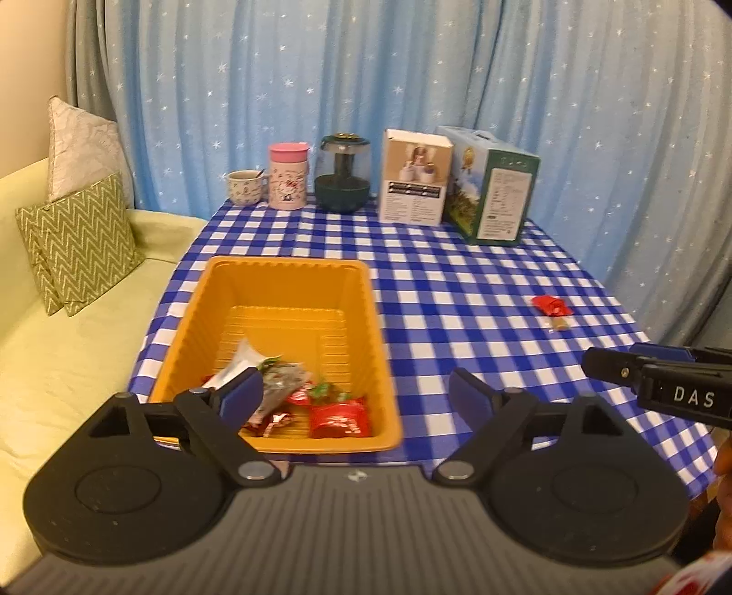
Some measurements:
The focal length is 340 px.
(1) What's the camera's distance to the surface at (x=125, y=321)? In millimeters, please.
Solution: 840 millimeters.
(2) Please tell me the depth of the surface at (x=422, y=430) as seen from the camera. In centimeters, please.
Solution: 32.4 centimeters.
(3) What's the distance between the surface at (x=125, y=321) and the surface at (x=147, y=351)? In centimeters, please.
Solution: 63.6 centimeters.
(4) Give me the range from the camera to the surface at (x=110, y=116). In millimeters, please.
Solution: 1002 millimeters.
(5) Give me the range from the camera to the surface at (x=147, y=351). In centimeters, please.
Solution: 36.6 centimeters.
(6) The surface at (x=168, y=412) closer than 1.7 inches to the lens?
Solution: No.
